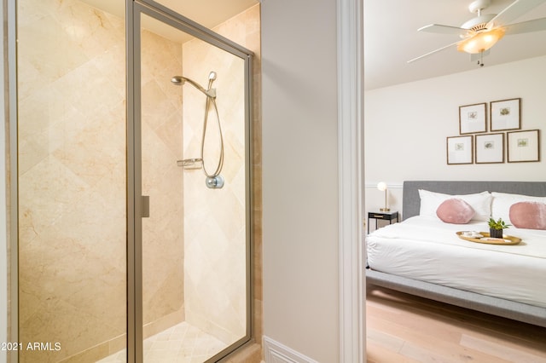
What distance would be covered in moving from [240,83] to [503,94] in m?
3.79

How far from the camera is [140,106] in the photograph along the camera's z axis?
4.01 feet

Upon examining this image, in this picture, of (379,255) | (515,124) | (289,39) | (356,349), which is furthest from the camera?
(515,124)

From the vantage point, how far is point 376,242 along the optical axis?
95.9 inches

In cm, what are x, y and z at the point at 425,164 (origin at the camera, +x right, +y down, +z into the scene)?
(244, -27, 401)

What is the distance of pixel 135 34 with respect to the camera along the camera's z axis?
1198 mm

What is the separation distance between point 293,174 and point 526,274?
184 cm

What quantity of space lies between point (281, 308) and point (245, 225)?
57 cm

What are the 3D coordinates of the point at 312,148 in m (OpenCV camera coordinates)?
(0.23, -0.19, 1.42)

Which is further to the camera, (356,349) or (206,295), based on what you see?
(206,295)

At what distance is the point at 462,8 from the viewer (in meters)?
2.17

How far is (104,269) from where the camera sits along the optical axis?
1.63m

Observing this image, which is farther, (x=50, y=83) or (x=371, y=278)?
(x=371, y=278)

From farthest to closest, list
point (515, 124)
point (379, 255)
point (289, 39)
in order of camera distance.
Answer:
1. point (515, 124)
2. point (379, 255)
3. point (289, 39)

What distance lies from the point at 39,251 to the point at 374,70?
13.2 ft

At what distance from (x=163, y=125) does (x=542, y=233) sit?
139 inches

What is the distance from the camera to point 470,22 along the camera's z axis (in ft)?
7.02

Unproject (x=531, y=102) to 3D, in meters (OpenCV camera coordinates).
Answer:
(3.35, -1.02, 3.24)

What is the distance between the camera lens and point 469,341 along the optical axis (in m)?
1.86

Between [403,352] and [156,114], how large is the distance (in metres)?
2.26

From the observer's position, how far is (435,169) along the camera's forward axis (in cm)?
392

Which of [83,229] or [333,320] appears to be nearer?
[333,320]

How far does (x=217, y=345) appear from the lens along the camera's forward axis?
5.26 ft
